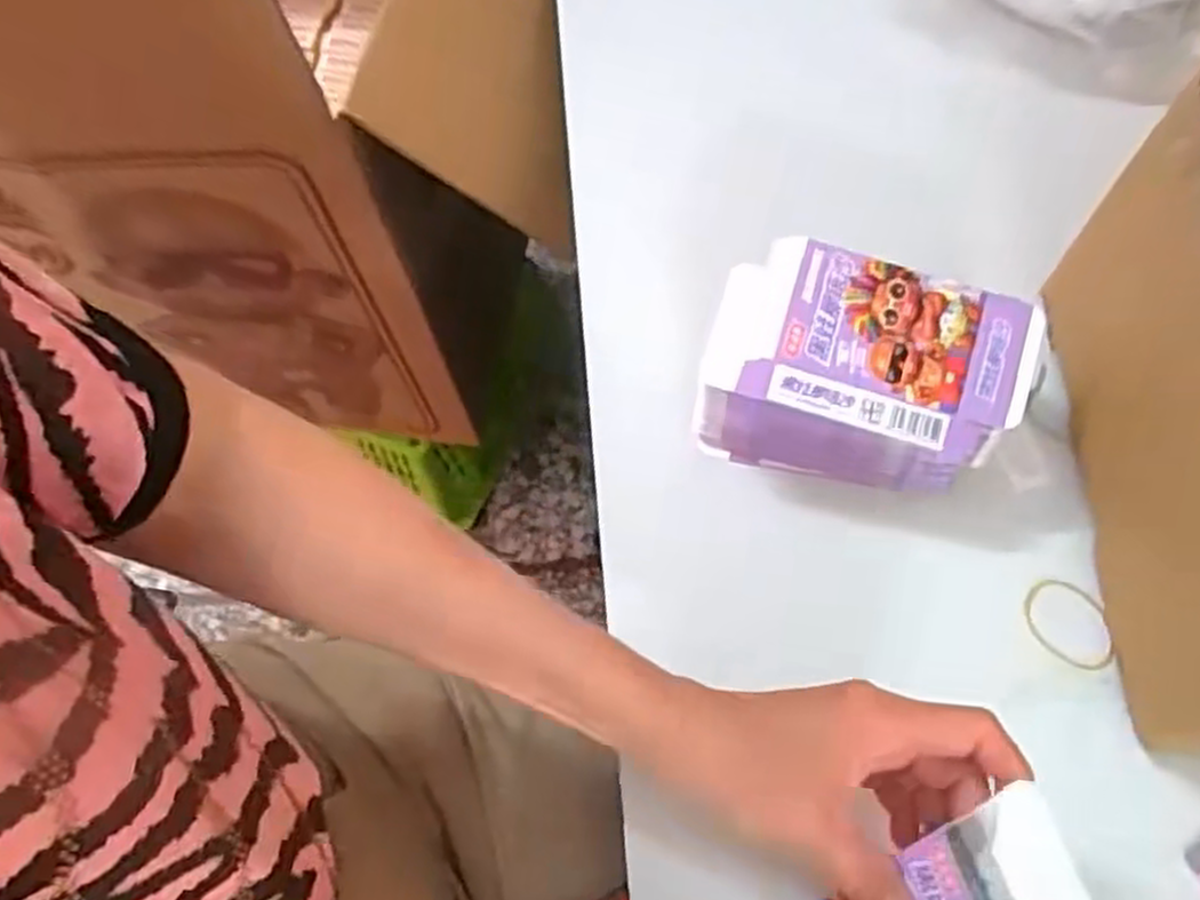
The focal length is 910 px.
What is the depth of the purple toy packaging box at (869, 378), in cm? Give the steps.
Edges: (711, 327), (1024, 416)
True size ≈ 16.2 cm
Size in pixels = √((1024 − 711)² + (416 − 327)²) = 325 px
Distance from the camera = focal length × true size / size in pixels = 910 × 16.2 / 325 = 45.4 cm
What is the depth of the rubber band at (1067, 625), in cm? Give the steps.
Edges: (1067, 580), (1067, 666)
True size ≈ 4.2 cm
Size in pixels = 666 − 580 = 86 px
Distance from the camera = focal length × true size / size in pixels = 910 × 4.2 / 86 = 44.4 cm
